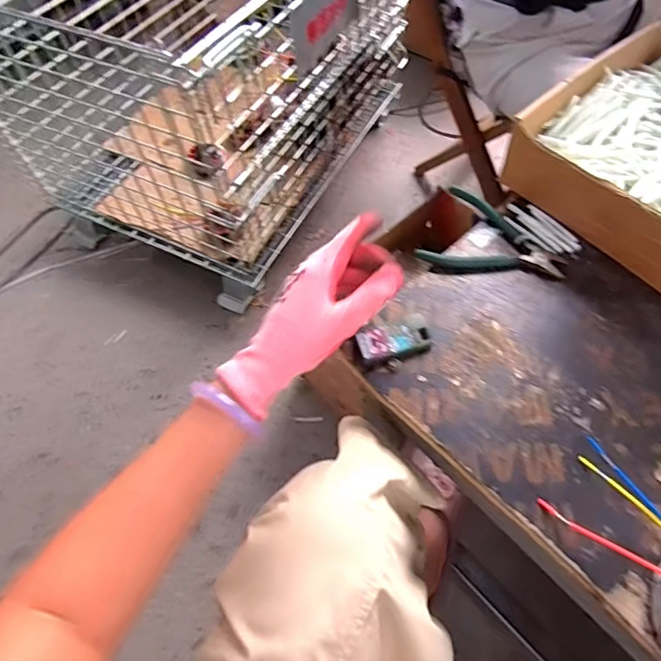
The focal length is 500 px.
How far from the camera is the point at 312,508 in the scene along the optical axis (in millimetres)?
373

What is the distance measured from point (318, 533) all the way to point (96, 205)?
104.8 cm

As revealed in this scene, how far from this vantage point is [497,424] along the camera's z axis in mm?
430

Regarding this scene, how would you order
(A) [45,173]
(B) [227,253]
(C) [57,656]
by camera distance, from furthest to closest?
1. (A) [45,173]
2. (B) [227,253]
3. (C) [57,656]

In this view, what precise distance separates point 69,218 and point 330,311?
119.5 centimetres

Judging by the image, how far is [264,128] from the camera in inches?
33.51

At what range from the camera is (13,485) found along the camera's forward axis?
3.378 ft

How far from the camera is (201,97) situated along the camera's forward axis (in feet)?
2.233

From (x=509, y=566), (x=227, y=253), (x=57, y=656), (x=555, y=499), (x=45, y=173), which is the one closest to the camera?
(x=57, y=656)

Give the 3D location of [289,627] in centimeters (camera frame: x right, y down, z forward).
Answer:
(-2.4, 18.4, 34.8)

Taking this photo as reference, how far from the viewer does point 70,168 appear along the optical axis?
3.809 feet

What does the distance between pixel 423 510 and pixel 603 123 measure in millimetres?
536

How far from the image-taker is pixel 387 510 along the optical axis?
40.7 centimetres

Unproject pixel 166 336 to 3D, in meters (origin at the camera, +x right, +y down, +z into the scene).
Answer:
(-0.355, 0.003, 1.145)

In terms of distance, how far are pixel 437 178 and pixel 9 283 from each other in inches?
42.91

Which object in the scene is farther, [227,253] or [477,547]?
[227,253]

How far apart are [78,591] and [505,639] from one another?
0.699 meters

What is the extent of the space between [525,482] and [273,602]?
0.673 ft

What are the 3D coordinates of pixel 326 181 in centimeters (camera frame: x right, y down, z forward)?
(-0.5, -37.1, 119.0)

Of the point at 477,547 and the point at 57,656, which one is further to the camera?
the point at 477,547

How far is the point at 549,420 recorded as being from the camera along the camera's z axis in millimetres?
428

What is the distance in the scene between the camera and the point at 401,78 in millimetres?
1448

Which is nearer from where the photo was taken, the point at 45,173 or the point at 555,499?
the point at 555,499
